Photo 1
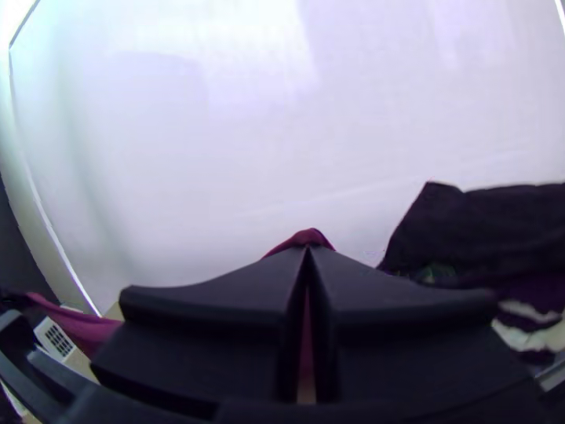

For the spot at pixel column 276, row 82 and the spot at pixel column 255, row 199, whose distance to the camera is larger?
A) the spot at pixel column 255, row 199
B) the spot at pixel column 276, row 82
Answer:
A
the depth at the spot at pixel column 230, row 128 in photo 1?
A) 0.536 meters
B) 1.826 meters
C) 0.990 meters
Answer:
A
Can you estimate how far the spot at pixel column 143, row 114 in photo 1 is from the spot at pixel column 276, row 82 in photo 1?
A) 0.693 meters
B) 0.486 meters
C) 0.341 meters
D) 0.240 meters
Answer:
C
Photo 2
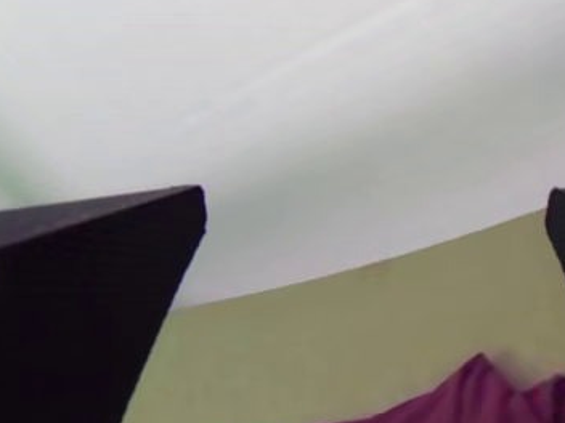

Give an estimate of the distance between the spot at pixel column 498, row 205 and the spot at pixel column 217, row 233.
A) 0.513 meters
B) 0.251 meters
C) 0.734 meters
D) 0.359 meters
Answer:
D
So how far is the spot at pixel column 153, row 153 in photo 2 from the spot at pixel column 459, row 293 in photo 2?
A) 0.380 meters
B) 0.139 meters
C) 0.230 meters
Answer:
A
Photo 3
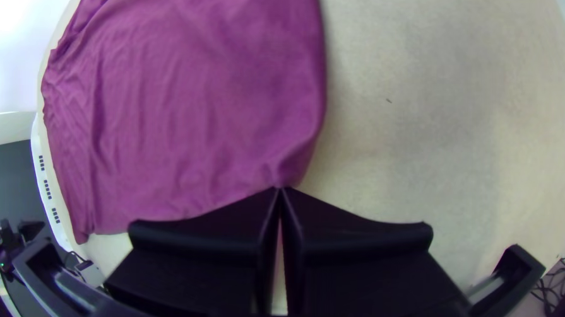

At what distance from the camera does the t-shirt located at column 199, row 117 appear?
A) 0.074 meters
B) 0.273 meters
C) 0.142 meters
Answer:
C
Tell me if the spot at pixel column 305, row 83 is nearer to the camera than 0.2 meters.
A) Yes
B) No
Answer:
A
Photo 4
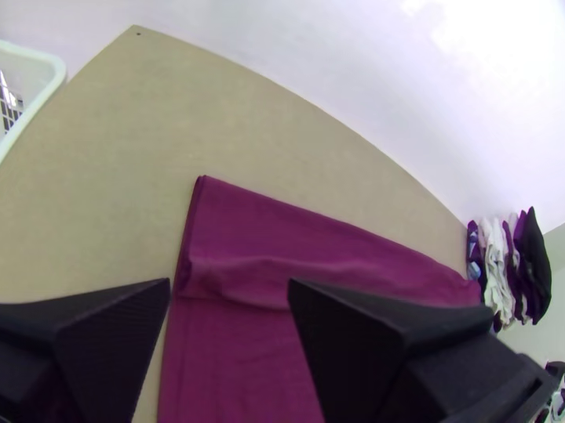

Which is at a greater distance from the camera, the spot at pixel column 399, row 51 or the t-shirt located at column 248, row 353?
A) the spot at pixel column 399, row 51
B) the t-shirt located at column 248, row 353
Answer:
A
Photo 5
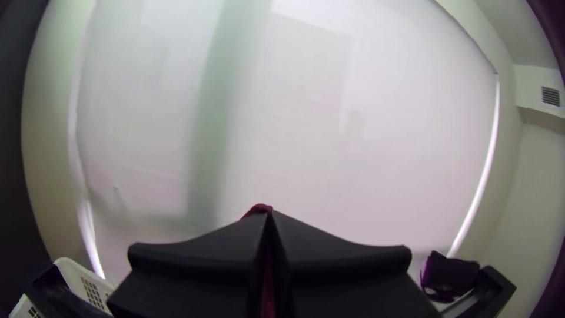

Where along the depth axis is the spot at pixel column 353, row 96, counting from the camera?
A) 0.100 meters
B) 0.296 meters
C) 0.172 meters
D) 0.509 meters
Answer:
D
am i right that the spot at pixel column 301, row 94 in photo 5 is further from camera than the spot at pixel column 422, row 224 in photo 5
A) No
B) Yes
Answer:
A
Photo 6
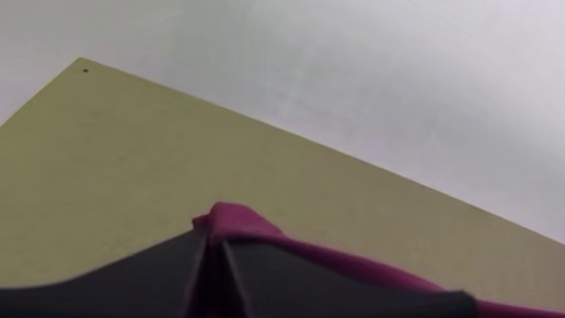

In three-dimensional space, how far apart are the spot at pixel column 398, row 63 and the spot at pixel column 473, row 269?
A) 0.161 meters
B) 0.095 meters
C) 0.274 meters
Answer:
C
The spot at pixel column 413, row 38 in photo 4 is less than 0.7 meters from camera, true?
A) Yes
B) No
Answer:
A
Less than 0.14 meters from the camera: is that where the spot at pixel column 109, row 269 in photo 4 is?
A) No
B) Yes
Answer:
A
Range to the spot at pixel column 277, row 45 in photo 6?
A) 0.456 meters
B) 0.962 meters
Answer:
A
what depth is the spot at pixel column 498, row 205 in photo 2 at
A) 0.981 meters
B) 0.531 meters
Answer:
B
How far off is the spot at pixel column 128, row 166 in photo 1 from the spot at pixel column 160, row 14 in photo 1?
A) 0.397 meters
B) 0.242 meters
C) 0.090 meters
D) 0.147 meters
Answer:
A
